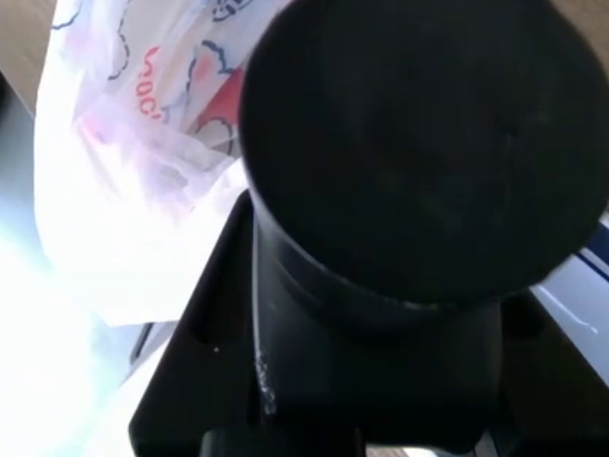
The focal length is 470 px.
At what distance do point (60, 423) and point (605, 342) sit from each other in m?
1.491

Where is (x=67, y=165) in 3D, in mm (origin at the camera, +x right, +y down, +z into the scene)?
(-114, -30, 225)

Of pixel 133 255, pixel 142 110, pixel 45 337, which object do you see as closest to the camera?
pixel 133 255

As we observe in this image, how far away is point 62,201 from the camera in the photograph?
0.216 m

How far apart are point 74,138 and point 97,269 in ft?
0.237

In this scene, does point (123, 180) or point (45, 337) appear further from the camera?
point (45, 337)

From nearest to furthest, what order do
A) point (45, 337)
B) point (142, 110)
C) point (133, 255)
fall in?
point (133, 255) → point (142, 110) → point (45, 337)

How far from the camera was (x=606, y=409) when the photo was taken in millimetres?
73

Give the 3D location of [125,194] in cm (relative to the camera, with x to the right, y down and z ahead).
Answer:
(-8.9, -1.7, 23.2)

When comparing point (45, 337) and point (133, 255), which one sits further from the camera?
point (45, 337)

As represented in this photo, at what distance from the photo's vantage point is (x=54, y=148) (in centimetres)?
22.8

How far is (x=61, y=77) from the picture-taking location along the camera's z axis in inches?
9.50

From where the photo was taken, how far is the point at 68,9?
25.0cm

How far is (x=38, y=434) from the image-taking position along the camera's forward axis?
1.351 m

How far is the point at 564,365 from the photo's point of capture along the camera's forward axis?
8.1cm

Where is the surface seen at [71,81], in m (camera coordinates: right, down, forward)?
(-0.121, -0.076, 0.242)

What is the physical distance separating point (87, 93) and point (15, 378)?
149.5cm

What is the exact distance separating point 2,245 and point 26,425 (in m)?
0.565

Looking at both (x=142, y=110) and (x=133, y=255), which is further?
(x=142, y=110)

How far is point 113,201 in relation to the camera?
226 mm

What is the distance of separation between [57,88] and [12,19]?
0.249 meters

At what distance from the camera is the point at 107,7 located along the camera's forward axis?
0.259 meters

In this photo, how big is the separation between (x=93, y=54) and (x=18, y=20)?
229 mm
